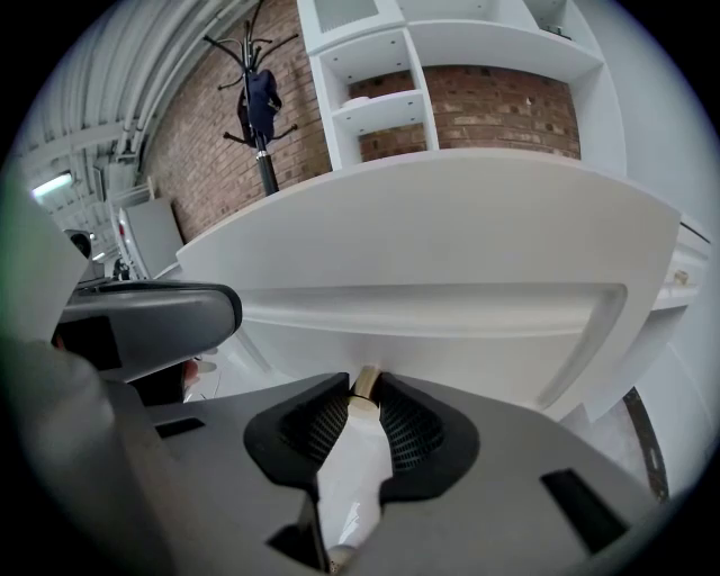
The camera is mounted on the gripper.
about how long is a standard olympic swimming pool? an olympic swimming pool is 50 metres long.
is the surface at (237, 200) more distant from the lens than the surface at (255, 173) Yep
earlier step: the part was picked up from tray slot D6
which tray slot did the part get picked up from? it was picked up from slot D6.
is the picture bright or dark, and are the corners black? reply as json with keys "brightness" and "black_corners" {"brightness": "bright", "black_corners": true}
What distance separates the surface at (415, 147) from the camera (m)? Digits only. 0.578
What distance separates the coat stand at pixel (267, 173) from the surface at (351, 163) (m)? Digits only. 0.303
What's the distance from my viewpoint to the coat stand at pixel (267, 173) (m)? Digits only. 0.488
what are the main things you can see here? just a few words coat rack, brick wall, white shelves, gripper
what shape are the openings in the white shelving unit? they're roughly rectangular, though the lens bends them a bit.
